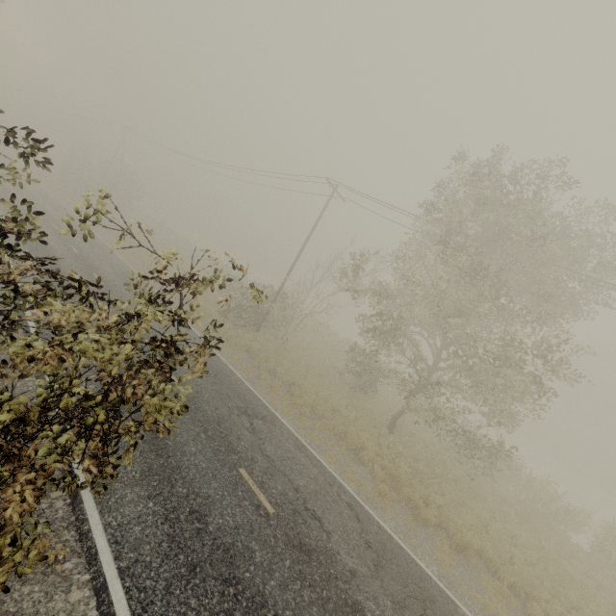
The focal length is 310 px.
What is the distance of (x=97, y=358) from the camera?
336 centimetres

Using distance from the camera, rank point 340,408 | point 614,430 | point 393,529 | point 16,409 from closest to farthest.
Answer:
point 16,409 < point 393,529 < point 340,408 < point 614,430

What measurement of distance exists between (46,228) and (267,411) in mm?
20828

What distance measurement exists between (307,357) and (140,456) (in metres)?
15.3

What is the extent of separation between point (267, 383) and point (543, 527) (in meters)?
14.9

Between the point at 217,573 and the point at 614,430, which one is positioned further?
the point at 614,430

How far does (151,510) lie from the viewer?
21.1 ft

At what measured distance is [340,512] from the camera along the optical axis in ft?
29.8

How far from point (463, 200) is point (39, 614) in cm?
1939

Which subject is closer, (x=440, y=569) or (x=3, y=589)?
(x=3, y=589)

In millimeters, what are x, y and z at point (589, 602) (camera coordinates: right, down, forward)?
(10283, 10740, 11250)

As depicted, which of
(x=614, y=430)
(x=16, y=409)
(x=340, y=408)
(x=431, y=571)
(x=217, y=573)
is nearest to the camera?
(x=16, y=409)

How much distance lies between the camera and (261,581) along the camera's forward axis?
6.09 meters

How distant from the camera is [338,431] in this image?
1417cm

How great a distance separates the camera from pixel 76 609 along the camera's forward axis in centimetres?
466

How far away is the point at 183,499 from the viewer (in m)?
6.99

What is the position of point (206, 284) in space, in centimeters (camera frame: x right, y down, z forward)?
(-157, -37, 477)

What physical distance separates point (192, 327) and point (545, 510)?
21.3 m

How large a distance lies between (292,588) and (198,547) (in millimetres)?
2076

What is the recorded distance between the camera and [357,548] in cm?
810
